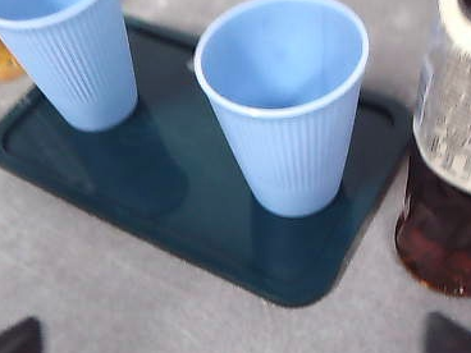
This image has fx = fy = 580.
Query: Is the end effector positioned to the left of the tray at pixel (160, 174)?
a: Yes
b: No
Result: b
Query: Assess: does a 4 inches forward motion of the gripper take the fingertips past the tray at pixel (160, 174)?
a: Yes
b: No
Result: b
